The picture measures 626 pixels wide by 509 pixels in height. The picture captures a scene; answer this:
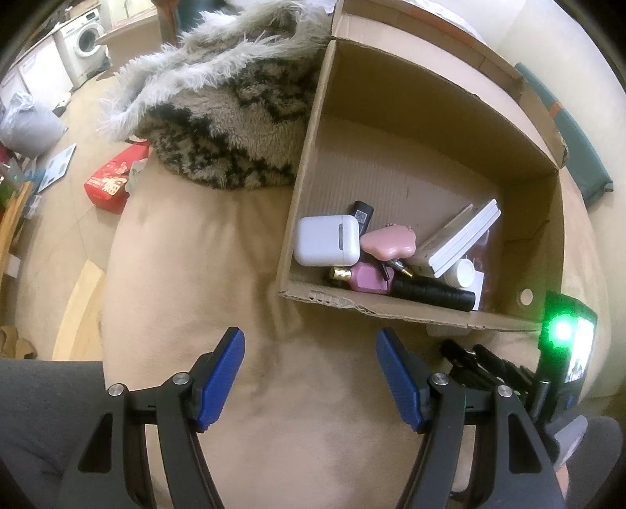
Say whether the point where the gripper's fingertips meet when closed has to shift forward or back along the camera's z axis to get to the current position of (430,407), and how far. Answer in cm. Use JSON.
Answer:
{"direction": "back", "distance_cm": 6.9}

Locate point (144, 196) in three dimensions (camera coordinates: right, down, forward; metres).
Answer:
(-0.179, -0.075, 0.208)

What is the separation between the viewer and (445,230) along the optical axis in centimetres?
21.9

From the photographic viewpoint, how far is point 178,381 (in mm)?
69

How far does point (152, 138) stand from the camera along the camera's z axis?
0.19 metres

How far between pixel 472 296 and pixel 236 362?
20.5 centimetres

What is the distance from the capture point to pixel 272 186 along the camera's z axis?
0.740ft

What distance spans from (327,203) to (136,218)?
0.645ft

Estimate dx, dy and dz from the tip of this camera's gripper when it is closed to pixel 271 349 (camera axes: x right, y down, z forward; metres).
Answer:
(-0.030, 0.031, 0.051)

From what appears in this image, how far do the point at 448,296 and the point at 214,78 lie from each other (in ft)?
0.95

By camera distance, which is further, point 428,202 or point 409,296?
point 428,202

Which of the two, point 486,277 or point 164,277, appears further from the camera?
point 486,277

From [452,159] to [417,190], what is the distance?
0.07 meters

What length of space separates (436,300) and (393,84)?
19.0 centimetres

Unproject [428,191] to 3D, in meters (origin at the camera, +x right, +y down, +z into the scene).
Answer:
(0.126, -0.080, 0.227)

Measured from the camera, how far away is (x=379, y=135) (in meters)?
0.22

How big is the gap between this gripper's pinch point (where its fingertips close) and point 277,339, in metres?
0.06

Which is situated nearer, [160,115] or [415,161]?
[160,115]

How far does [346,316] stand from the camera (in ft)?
0.65

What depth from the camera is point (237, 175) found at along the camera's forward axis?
215 mm

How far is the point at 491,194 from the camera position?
0.783 ft

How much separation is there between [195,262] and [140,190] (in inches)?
4.79

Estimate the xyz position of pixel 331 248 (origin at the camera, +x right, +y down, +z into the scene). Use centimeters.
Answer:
(1.6, -1.3, 18.6)

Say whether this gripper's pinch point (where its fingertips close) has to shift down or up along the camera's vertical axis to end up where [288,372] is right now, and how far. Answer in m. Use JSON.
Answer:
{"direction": "down", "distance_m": 0.049}

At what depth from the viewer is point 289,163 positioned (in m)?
0.20
